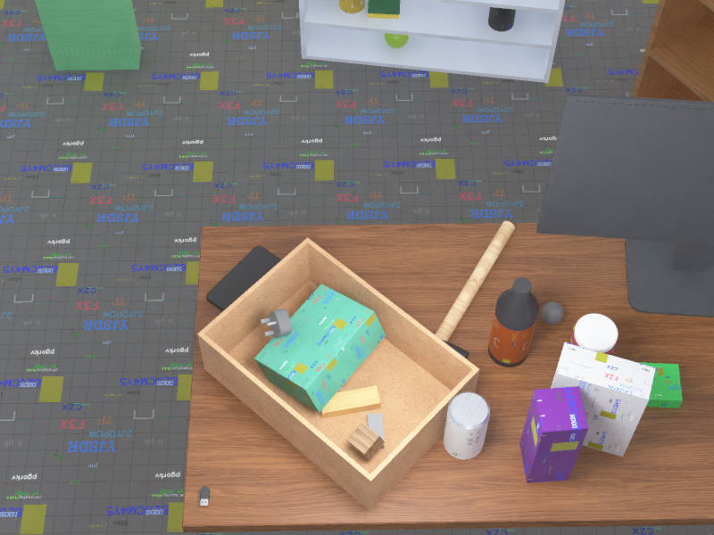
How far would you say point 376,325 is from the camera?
1971mm

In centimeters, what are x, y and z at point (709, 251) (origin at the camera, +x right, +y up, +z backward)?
(61.9, 2.7, -208.5)

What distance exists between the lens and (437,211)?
10.632 feet

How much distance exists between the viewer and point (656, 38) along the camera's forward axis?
3.150 metres

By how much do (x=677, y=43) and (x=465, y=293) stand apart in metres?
1.445

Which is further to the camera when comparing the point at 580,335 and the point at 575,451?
the point at 580,335

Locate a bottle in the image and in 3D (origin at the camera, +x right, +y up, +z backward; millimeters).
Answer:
(513, 325), at (253, -93, -1923)

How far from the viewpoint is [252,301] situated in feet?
6.574

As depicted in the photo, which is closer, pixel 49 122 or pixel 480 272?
pixel 480 272

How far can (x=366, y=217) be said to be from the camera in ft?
10.596

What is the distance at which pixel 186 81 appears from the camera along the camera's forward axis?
349.6 centimetres

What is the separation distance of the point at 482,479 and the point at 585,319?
31.3cm

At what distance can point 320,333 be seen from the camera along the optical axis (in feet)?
6.418

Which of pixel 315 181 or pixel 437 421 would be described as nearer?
pixel 437 421

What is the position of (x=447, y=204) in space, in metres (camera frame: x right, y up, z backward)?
(0.248, 0.172, -3.254)

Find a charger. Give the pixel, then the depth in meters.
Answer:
(278,324), 1.943 meters

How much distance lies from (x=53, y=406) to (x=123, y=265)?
0.433m

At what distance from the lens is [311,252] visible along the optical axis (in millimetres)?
2053

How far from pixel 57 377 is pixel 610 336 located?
1543 millimetres
